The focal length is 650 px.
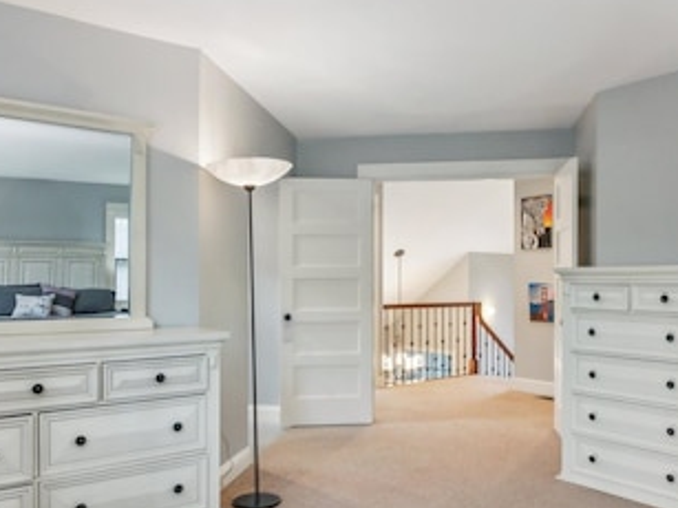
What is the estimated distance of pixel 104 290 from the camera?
3.02 metres

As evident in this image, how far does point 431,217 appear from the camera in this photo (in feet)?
30.0

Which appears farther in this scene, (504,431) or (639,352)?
(504,431)

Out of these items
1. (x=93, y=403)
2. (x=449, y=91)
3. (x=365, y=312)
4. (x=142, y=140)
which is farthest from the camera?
(x=365, y=312)

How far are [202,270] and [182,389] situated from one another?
0.83m

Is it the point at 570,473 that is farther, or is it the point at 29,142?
the point at 570,473

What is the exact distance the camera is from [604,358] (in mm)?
3455

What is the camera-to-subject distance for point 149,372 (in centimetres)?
265

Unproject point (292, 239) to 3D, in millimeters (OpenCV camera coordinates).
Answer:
(-346, -99, 4978)

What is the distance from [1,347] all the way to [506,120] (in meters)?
3.78

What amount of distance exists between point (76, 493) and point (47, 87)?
1771 mm

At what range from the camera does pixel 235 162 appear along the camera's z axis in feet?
11.0

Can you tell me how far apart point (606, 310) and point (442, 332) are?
17.8 feet

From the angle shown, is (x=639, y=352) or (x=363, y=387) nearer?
(x=639, y=352)

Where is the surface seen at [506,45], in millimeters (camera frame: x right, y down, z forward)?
(869, -1065, 3364)

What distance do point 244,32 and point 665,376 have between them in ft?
8.79

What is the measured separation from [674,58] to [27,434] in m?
3.57

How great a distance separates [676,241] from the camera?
3.66 meters

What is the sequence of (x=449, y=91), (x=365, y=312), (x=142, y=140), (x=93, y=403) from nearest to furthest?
(x=93, y=403) < (x=142, y=140) < (x=449, y=91) < (x=365, y=312)

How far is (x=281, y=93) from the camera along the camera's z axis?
4233 mm

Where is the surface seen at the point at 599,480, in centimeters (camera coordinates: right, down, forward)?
(142, 123, 341)

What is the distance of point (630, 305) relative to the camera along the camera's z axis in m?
3.34

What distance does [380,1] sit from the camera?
2.85 m
